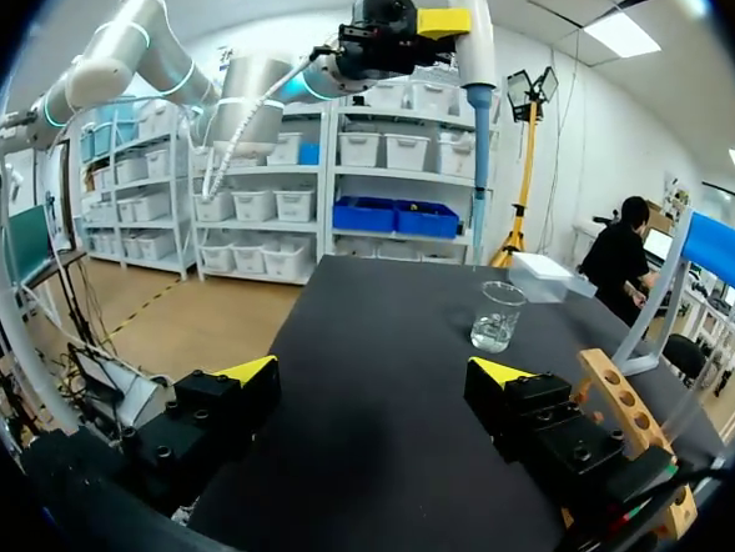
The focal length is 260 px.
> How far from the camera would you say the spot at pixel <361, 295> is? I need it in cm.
Roughly 46.3 centimetres from the viewpoint.
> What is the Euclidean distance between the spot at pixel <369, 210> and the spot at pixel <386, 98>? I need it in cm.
About 80.3 centimetres, straight-line.
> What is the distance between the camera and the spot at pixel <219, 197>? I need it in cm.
It's roughly 172.2 centimetres from the lens.
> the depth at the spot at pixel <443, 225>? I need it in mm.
Looks like 1664 millimetres.
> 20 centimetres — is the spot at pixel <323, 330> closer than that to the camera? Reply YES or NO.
NO
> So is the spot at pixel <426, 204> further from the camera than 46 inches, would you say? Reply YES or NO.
YES
